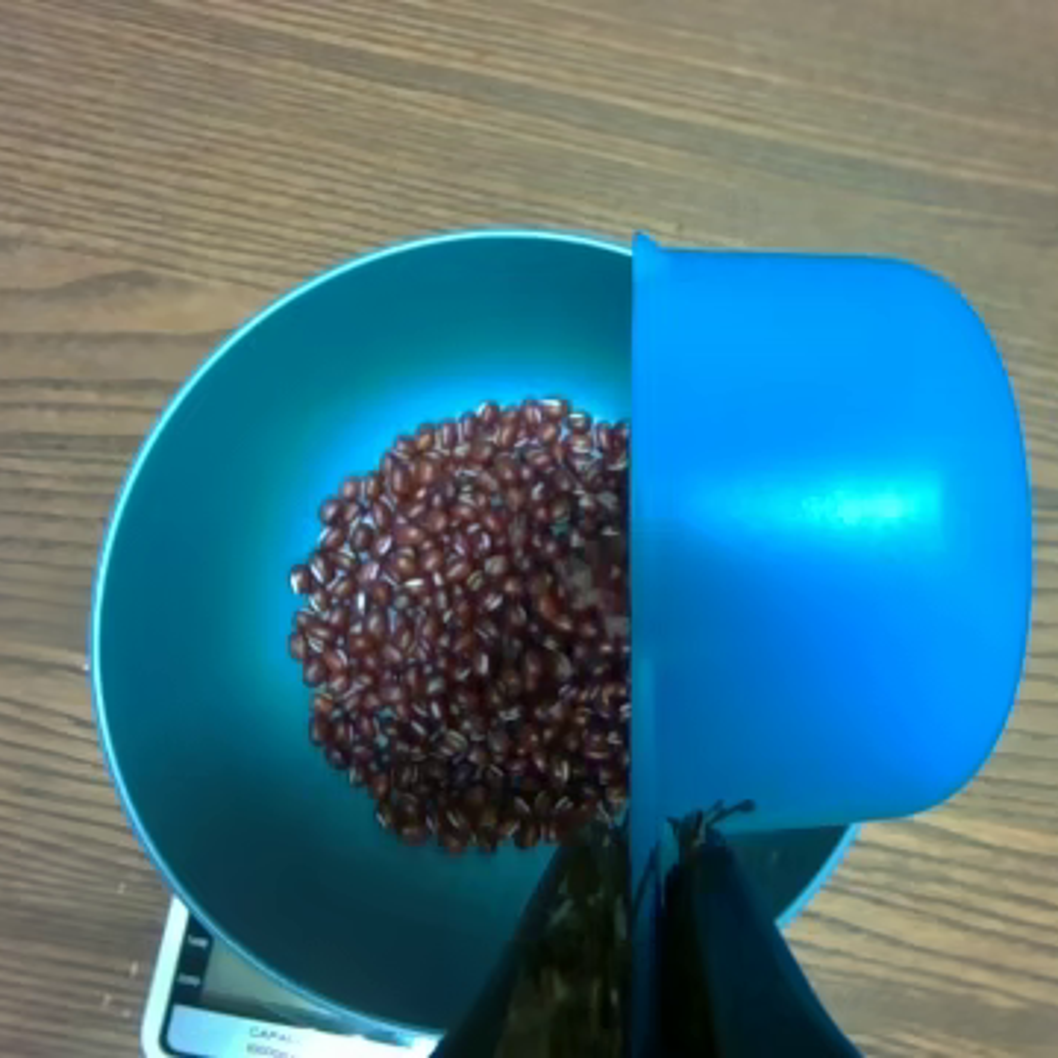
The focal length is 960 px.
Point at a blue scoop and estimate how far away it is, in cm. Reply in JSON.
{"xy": [833, 498], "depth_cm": 9.5}
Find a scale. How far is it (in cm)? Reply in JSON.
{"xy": [218, 1012], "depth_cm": 25.6}
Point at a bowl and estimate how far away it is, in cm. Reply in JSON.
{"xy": [465, 318], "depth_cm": 23.3}
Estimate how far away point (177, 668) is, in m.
0.20
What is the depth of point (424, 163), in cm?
31.2
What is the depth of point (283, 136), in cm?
30.8
